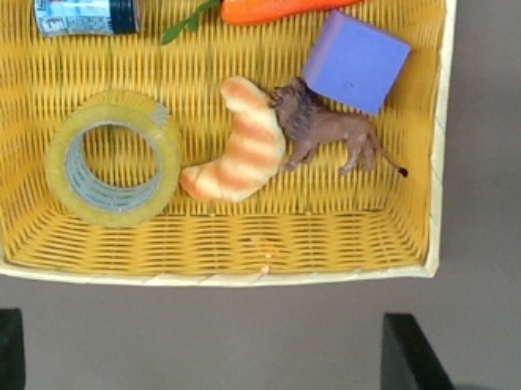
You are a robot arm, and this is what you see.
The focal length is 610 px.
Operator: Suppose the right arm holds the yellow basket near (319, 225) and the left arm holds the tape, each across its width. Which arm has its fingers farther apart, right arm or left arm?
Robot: right arm
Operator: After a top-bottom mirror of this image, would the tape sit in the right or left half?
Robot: left
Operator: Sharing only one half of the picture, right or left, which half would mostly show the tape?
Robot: left
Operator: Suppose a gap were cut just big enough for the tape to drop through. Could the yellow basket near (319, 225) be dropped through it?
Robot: no
